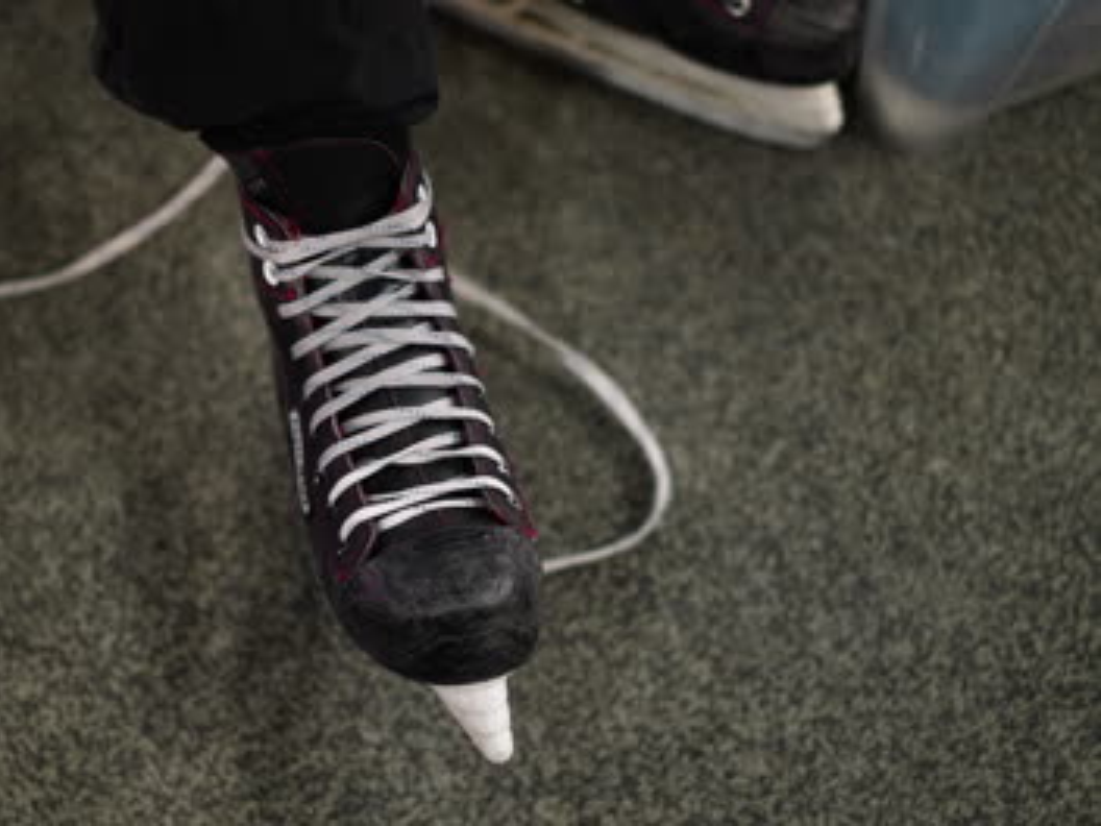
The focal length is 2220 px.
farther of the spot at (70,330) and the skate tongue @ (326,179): The spot at (70,330).
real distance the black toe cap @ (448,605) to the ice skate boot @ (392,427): 3.8 inches.
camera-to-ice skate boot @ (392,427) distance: 42.4 inches.
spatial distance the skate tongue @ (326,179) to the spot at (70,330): 9.6 inches.
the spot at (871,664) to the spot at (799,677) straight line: 1.5 inches.
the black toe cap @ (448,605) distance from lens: 40.9 inches.
